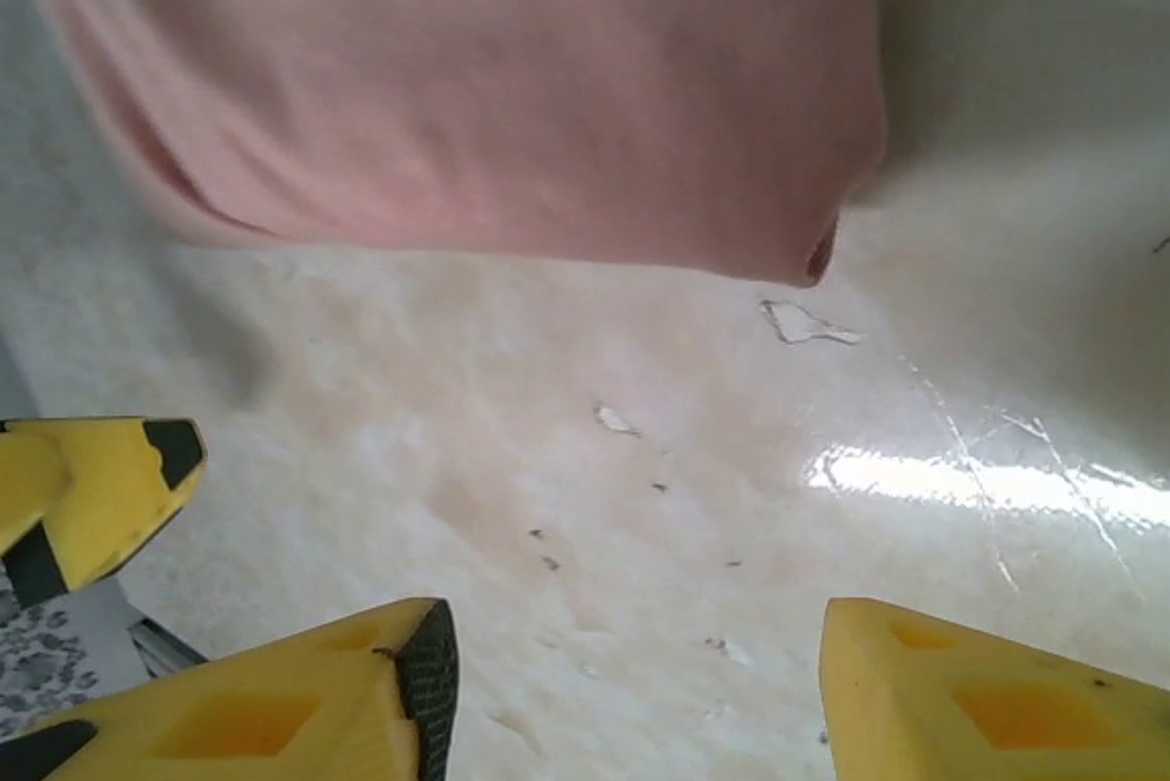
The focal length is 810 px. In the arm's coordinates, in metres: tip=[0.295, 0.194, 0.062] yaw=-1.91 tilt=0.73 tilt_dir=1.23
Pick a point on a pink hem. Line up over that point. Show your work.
Pink hem: at (469, 41)
Spot straight below the gripper: (850, 450)
Offset right in the picture ~ -0.057 m
Offset up in the picture ~ 0.059 m
Picture right, in the arm's axes = (cos(yaw), sin(yaw)) = (cos(-1.91), sin(-1.91)) = (-0.333, -0.943)
Picture up, in the arm's axes = (-sin(yaw), cos(yaw)) = (0.943, -0.333)
Move = offset right * picture right + offset up * picture up = -0.057 * (-0.333, -0.943) + 0.059 * (0.943, -0.333) = (0.075, 0.034) m
Goal = tip + move = (0.295, 0.194) + (0.075, 0.034) = (0.370, 0.228) m
Distance to move = sqrt(0.075**2 + 0.034**2) = 0.082 m
Lined up already (within 0.02 m)? 0.082 >= 0.02, so no
